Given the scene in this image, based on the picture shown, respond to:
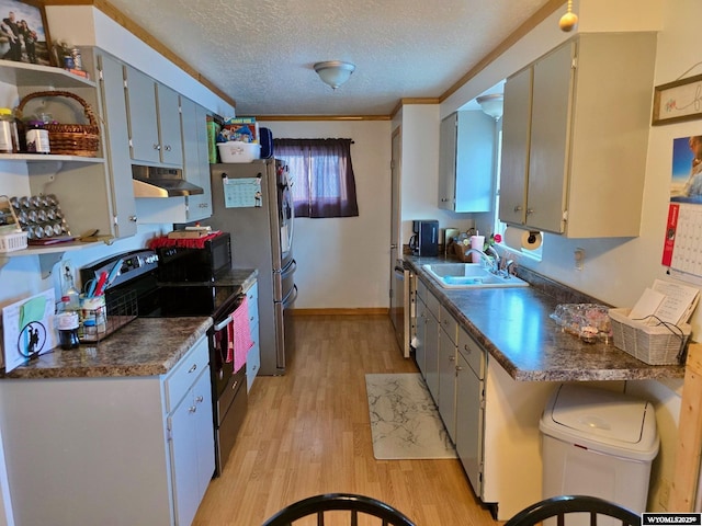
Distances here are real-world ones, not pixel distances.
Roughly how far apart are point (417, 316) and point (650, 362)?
211 centimetres

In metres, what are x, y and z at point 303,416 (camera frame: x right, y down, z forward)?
(-0.33, 1.06, 3.07)

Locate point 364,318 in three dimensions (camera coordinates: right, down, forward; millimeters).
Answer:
(164, 663, 5344)

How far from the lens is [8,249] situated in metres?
1.56

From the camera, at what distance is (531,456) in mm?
2018

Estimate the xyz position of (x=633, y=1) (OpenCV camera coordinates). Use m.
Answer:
(1.12, -1.04, 1.77)

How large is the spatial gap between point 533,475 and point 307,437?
1365mm

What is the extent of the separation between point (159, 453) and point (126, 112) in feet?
5.07

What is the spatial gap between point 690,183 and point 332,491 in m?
2.09

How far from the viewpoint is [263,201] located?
350 cm

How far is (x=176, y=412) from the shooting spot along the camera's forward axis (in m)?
1.81

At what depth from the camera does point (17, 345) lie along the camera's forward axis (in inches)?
65.9

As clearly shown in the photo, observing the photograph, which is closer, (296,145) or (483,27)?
(483,27)

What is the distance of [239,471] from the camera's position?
2484 millimetres

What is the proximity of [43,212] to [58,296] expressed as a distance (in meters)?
0.44

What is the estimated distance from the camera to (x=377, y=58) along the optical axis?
2908mm

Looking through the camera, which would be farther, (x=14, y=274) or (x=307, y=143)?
(x=307, y=143)

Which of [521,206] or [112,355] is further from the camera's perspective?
[521,206]

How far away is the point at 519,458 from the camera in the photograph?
2016 mm

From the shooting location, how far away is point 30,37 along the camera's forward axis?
176 cm

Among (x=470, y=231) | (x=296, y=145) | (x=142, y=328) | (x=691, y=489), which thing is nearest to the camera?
(x=691, y=489)

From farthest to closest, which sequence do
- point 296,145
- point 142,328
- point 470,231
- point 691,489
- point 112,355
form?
point 296,145 → point 470,231 → point 142,328 → point 112,355 → point 691,489

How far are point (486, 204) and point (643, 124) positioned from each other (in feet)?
6.43
